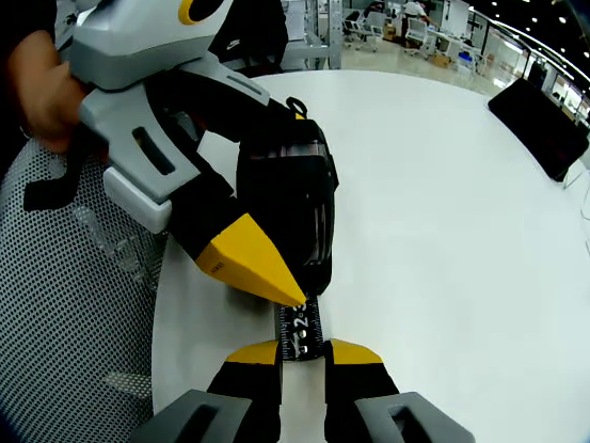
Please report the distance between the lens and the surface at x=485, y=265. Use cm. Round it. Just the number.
13
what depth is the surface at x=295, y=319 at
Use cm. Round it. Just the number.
11
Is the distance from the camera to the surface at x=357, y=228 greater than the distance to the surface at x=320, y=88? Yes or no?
no
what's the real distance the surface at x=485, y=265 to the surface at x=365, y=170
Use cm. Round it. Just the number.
14
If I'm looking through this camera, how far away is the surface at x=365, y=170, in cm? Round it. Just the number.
20
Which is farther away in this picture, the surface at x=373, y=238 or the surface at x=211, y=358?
surface at x=373, y=238
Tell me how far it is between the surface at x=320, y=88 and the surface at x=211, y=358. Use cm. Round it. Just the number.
37
